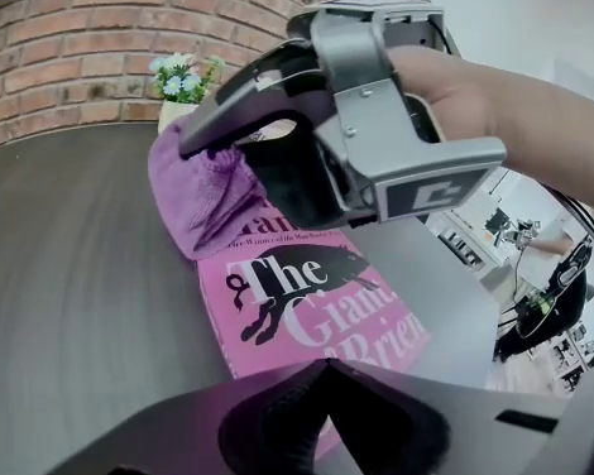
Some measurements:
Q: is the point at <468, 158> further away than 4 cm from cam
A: yep
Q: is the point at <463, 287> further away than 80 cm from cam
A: nope
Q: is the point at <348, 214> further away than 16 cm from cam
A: nope
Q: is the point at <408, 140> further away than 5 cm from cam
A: yep
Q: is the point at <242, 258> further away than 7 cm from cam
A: yep
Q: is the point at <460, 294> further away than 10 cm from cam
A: yep
